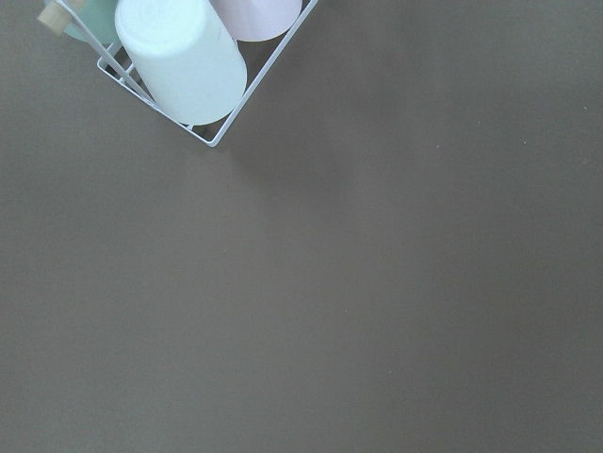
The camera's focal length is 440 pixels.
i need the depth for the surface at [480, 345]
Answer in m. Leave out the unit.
0.411
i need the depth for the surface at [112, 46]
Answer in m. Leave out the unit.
0.403
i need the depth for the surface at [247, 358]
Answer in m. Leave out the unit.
0.409
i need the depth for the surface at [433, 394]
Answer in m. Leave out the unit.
0.409
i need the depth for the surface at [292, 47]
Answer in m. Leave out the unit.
0.425
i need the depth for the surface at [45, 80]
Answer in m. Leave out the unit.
0.422
